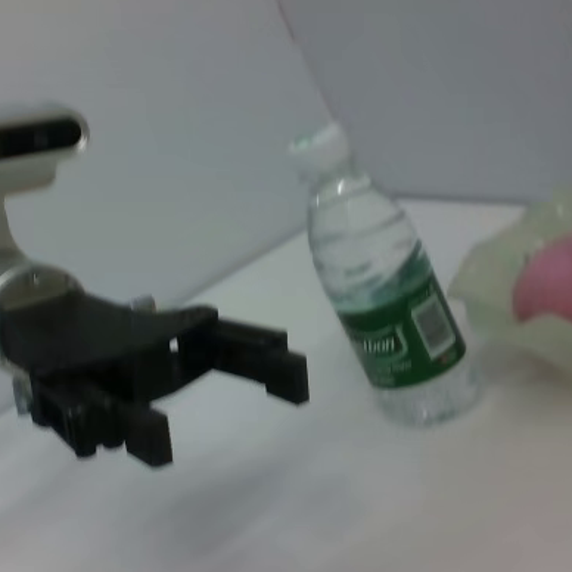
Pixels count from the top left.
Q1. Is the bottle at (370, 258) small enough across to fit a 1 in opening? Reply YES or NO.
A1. NO.

